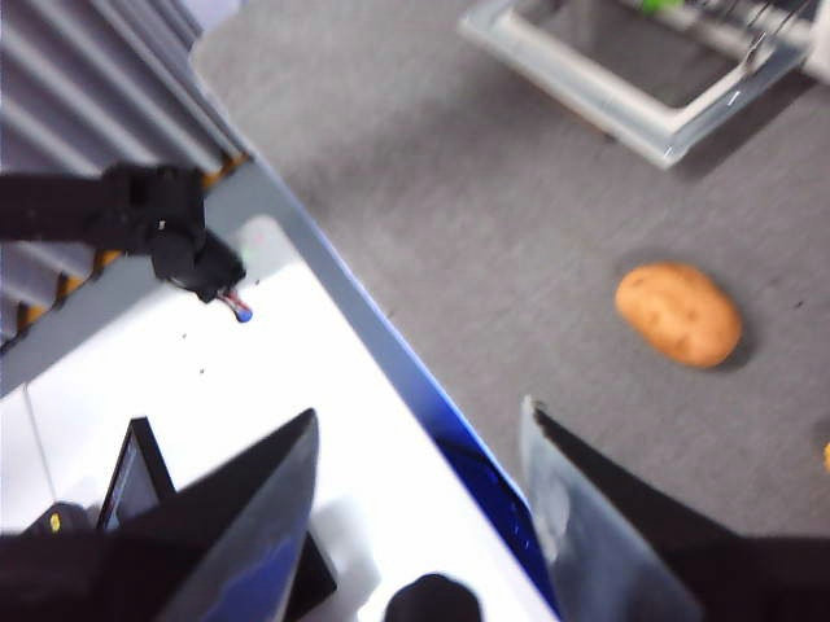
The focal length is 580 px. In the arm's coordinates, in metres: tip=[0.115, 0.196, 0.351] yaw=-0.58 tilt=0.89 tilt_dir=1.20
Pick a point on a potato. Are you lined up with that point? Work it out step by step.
Potato: pixel (672, 303)
Going straight down, the gripper lands at: (535, 563)
Offset right in the picture ≈ 0.115 m
Offset up in the picture ≈ 0.160 m
Picture right, in the arm's axes = (cos(yaw), sin(yaw)) = (cos(-0.58), sin(-0.58)) = (0.836, -0.548)
Picture up, in the arm's axes = (-sin(yaw), cos(yaw)) = (0.548, 0.836)
Move = offset right · picture right + offset up · picture up = 0.115 · (0.836, -0.548) + 0.160 · (0.548, 0.836) = (0.184, 0.071) m
Target = tip + move = (0.115, 0.196) + (0.184, 0.071) = (0.299, 0.267) m
Distance to move = √(0.184² + 0.071²) = 0.197 m
Lined up (within 0.02 m)? 0.197 ≥ 0.02, so no
